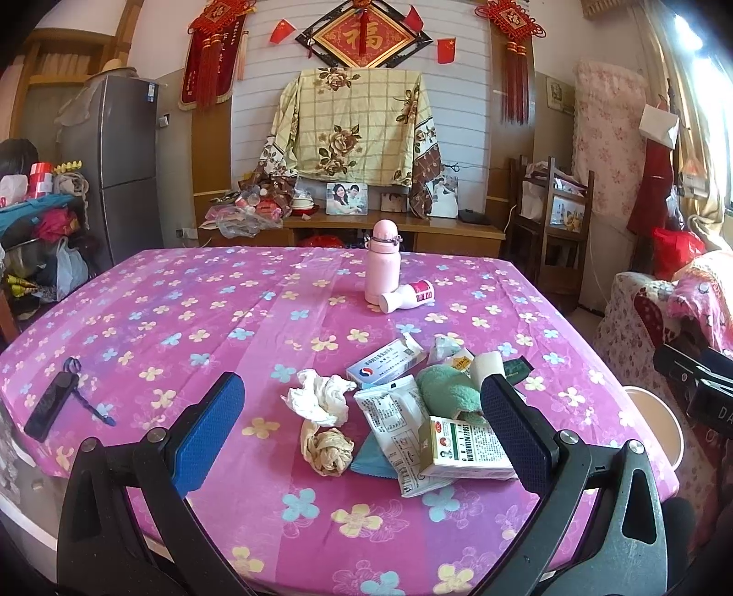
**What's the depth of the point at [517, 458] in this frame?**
The depth is 2.8 inches.

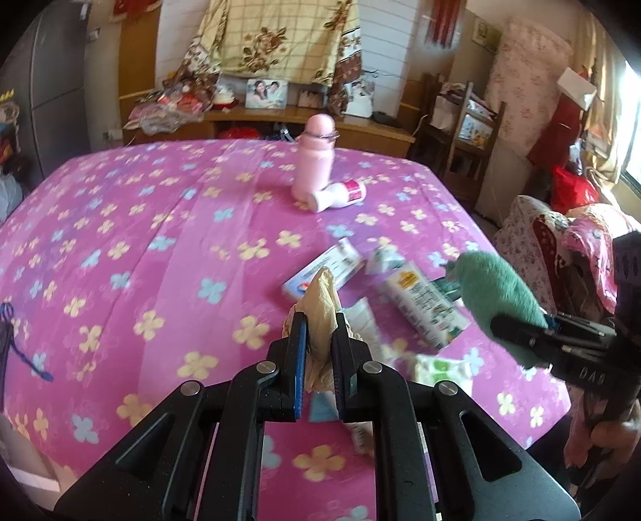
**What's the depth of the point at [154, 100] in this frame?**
The depth is 39.2 inches.

